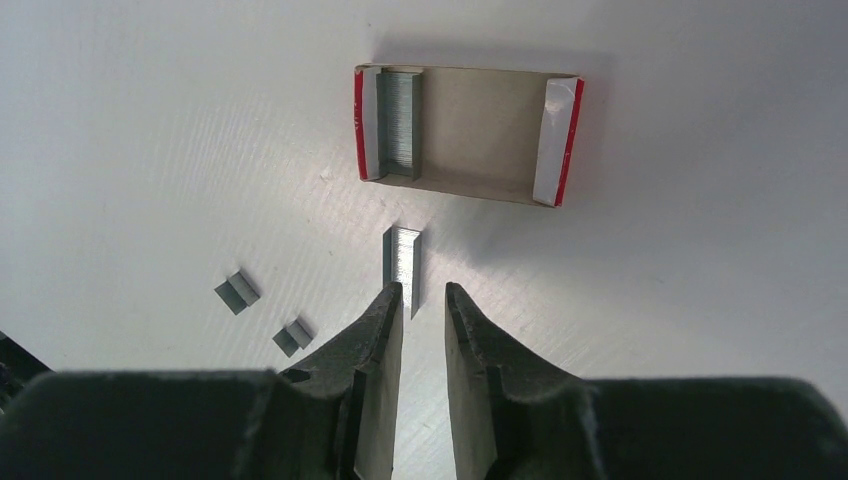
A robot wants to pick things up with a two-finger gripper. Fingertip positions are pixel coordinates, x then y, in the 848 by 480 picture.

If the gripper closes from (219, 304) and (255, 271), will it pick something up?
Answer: Yes

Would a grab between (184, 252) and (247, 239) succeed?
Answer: No

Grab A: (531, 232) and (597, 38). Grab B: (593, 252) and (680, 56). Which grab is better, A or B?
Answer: A

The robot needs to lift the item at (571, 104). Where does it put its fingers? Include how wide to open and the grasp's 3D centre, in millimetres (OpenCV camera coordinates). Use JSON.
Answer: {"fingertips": [[458, 221], [462, 152]], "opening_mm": 25, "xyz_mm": [11, -18, 146]}

